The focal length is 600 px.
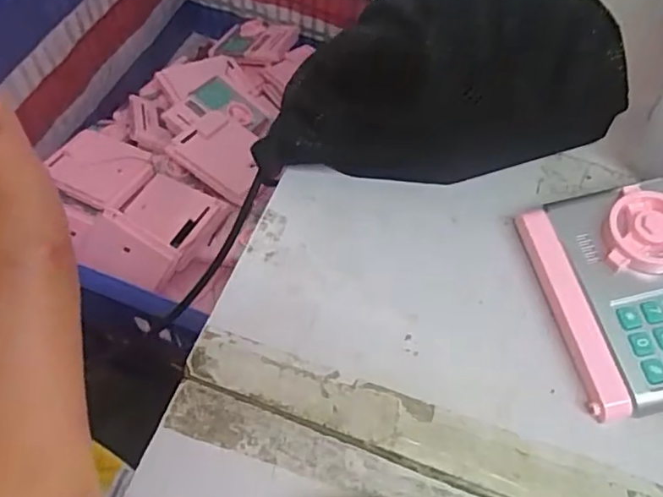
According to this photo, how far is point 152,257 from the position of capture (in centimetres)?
87.7

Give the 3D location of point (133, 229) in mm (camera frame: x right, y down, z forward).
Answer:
(-292, -29, 882)

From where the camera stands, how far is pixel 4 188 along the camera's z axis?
0.292m

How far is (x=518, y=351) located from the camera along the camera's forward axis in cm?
34.2

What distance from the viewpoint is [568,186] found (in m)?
0.412

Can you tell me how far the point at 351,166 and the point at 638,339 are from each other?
0.646ft

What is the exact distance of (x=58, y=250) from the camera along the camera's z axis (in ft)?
0.957

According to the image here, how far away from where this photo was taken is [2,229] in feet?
0.896

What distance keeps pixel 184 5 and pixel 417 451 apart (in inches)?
49.72

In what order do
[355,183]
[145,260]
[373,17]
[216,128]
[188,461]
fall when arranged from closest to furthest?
[188,461] < [373,17] < [355,183] < [145,260] < [216,128]

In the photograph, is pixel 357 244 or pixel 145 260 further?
pixel 145 260

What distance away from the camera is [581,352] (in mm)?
332

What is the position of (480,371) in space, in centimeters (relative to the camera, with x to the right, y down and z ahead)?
(8.3, 6.8, 33.3)

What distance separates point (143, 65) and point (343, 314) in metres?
1.109

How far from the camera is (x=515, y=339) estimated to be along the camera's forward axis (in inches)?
13.62

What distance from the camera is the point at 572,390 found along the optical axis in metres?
0.331

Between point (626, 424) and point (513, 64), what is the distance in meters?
0.205

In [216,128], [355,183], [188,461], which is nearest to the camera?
[188,461]

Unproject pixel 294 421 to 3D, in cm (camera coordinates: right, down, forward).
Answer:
(-1.9, 9.1, 31.9)

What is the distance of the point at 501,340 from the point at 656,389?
3.22 inches

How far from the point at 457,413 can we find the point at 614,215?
0.147m

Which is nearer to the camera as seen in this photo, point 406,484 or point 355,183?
point 406,484
